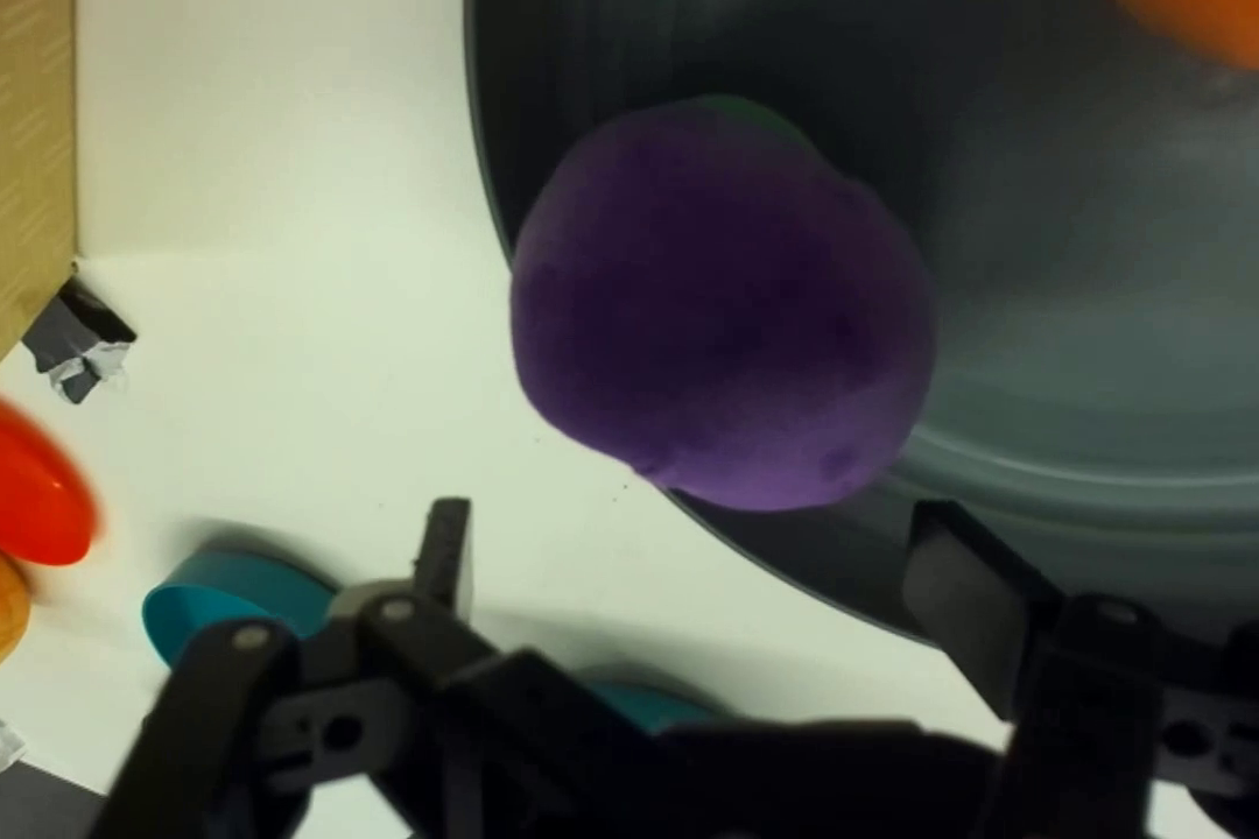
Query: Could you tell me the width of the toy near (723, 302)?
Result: 7.6 cm
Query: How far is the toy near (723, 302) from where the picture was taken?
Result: 13.5 cm
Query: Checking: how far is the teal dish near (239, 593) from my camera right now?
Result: 33.2 cm
